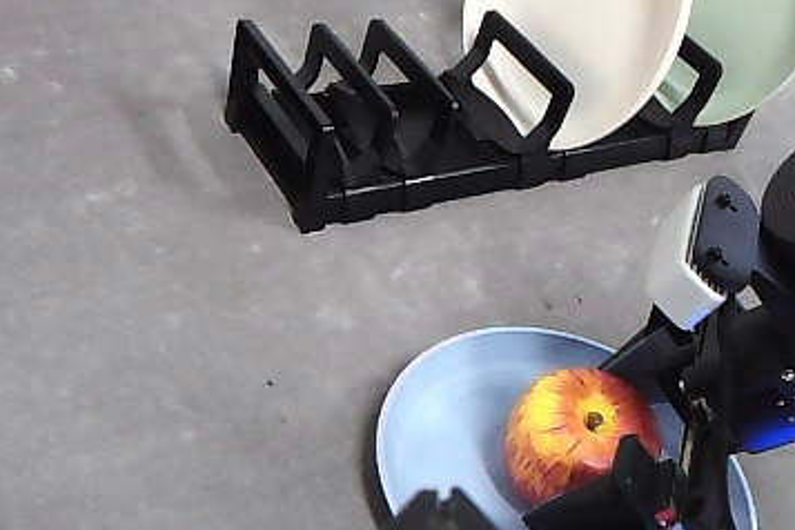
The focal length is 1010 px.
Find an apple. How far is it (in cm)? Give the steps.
Location: (568, 421)
Endpoints: (503, 455), (643, 397)
Apparent size = √((643 - 503)² + (455 - 397)²) = 152 px
Actual size ≈ 7.3 cm
Depth = focal length · actual size / apparent size = 1010 · 7.3 / 152 = 48.5 cm
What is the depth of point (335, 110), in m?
0.669
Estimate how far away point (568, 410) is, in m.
0.479
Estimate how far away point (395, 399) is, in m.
0.509
